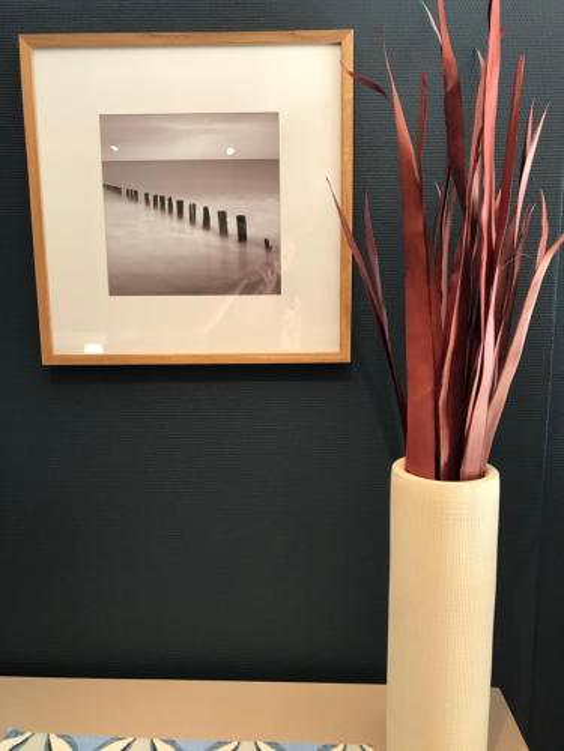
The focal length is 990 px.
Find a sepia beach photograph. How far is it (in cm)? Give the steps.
Pixel: (191, 203)
Edges: (164, 114), (220, 293)
Apparent size = √((220 - 164)² + (293 - 114)²) = 188 px
True size ≈ 29.0 cm
Depth = focal length × true size / apparent size = 990 × 29.0 / 188 = 152.7 cm
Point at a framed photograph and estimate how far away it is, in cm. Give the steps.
Pixel: (191, 196)
Edges: (149, 33), (230, 361)
Apparent size = √((230 - 149)² + (361 - 33)²) = 338 px
True size ≈ 52.3 cm
Depth = focal length × true size / apparent size = 990 × 52.3 / 338 = 153.2 cm
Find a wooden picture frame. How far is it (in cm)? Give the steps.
Pixel: (53, 209)
Edges: (53, 35), (303, 362)
Apparent size = √((303 - 53)² + (362 - 35)²) = 412 px
True size ≈ 63.7 cm
Depth = focal length × true size / apparent size = 990 × 63.7 / 412 = 153.1 cm
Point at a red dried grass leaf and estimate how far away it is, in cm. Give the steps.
Pixel: (415, 305)
Edges: (385, 56), (424, 476)
Apparent size = √((424 - 385)² + (476 - 56)²) = 422 px
True size ≈ 56.0 cm
Depth = focal length × true size / apparent size = 990 × 56.0 / 422 = 131.4 cm
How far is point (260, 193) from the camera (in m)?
1.527
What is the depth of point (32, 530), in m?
1.648
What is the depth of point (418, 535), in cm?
130.9
